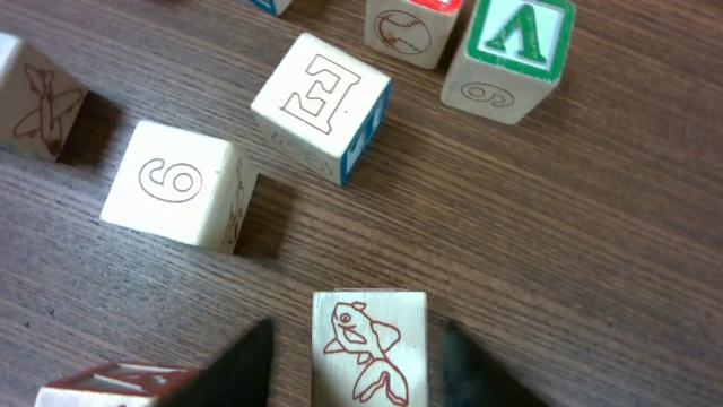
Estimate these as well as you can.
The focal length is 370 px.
TCP to the pale wooden cube at pixel (508, 63) along tool axis	4.8 cm
the pale wooden cube at pixel (508, 63) side relative to gripper (left/right)	Right
wrist image vertical delta from the tool axis to the pale wooden cube at pixel (508, 63)	Up 6.3 cm
